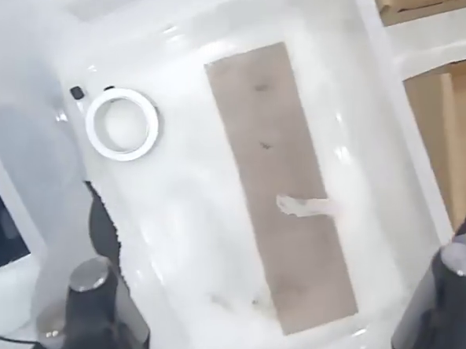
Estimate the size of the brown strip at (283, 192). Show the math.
True span ≈ 21.3 cm
Endpoints: (244, 54), (321, 324)
Span in the image = sqrt((321 - 244)^2 + (324 - 54)^2) = 281 px
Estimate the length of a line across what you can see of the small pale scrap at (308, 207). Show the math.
True span ≈ 4.6 cm
Endpoints: (277, 205), (338, 210)
Span in the image = sqrt((338 - 277)^2 + (210 - 205)^2) = 61 px
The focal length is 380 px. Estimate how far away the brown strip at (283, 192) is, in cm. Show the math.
Depth = focal length * true span / span in the image = 380 * 21.3 / 281 = 28.8 cm
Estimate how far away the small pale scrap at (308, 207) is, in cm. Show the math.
Depth = focal length * true span / span in the image = 380 * 4.6 / 61 = 28.7 cm
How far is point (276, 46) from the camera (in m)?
0.265
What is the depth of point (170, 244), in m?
0.277
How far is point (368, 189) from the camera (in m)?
0.284
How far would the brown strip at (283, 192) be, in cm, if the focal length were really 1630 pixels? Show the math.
Depth = focal length * true span / span in the image = 1630 * 21.3 / 281 = 123.6 cm
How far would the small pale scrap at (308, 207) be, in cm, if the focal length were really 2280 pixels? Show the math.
Depth = focal length * true span / span in the image = 2280 * 4.6 / 61 = 171.9 cm
